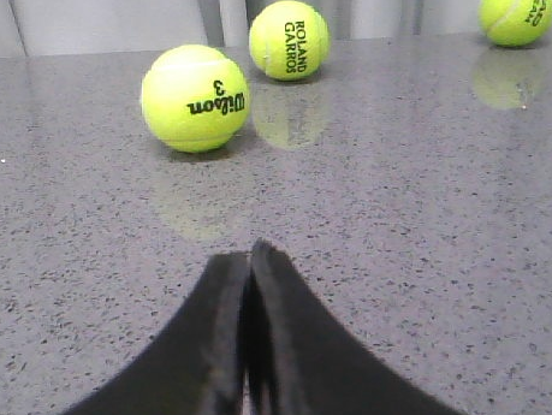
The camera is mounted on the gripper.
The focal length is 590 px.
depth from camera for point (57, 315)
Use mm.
It's about 244 millimeters away.
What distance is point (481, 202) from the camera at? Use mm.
That's 315 millimeters.
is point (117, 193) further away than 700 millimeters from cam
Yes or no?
no
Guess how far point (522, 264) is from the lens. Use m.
I'd estimate 0.267 meters.
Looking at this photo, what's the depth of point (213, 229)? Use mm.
Roughly 299 millimeters.
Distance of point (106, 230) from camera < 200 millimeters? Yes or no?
no
